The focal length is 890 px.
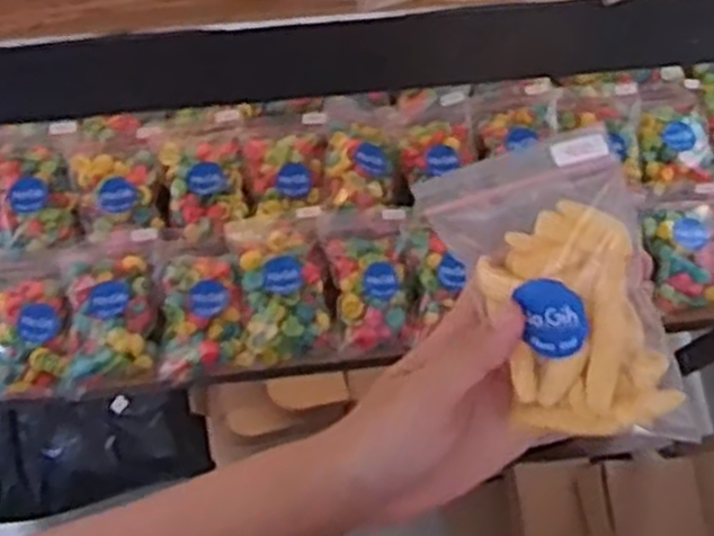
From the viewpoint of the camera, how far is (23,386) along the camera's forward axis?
27.50 inches

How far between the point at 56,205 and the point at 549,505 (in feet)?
2.733

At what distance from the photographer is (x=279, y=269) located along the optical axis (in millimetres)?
711

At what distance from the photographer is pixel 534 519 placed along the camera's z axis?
1.288 m

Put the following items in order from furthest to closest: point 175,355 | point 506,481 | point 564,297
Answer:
point 506,481 > point 175,355 > point 564,297

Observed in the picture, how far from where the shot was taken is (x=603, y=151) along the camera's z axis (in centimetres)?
29.5

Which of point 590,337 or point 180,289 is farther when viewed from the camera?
point 180,289

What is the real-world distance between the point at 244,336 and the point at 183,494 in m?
0.319

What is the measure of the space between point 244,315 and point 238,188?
112 mm

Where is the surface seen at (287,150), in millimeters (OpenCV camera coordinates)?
(-58, -101, 753)

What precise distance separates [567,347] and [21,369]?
503mm

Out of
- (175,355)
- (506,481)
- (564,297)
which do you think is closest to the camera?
(564,297)

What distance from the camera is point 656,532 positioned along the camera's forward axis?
1.200 meters

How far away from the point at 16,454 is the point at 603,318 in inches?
45.46

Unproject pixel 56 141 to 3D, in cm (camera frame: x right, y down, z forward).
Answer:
(-25.1, -10.8, 75.2)

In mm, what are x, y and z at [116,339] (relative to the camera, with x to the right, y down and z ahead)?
(-182, 51, 701)

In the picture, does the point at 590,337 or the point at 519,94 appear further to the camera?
the point at 519,94

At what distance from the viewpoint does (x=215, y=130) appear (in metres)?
0.763

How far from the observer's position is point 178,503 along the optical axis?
0.390 metres

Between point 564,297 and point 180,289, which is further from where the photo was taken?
point 180,289

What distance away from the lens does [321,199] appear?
73.8cm

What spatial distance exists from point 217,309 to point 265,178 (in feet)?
0.384

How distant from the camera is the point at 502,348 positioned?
1.053 ft
